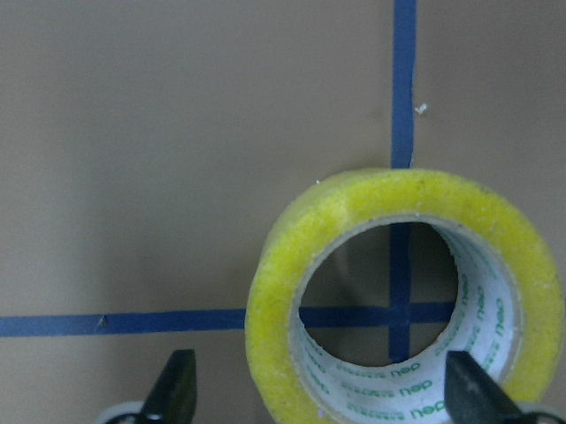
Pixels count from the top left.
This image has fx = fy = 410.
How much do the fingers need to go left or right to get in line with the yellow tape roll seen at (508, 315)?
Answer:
68 millimetres to the right
